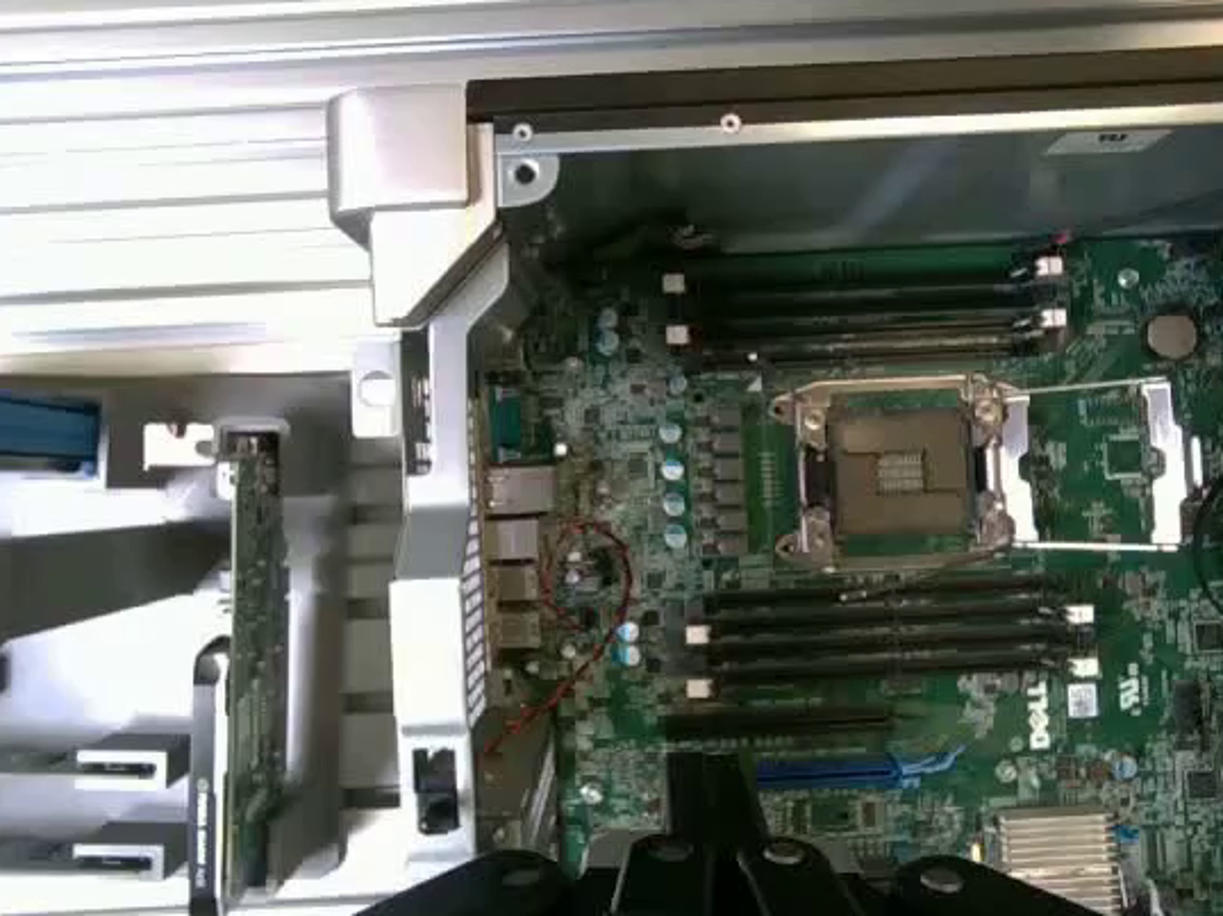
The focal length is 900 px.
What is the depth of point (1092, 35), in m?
0.382
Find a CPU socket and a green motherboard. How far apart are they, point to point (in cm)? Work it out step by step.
CPU socket: pixel (899, 471), depth ≈ 36.2 cm
Green motherboard: pixel (774, 435), depth ≈ 36.5 cm
Offset in the image plane ≈ 5.2 cm
Depth offset = 36.5 - 36.2 = 0.3 cm
Total distance = √(offset in the image plane² + depth offset²) = √(5.2² + 0.3²) = 5.2 cm
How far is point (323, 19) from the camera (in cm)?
39.2
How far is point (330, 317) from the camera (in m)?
0.386
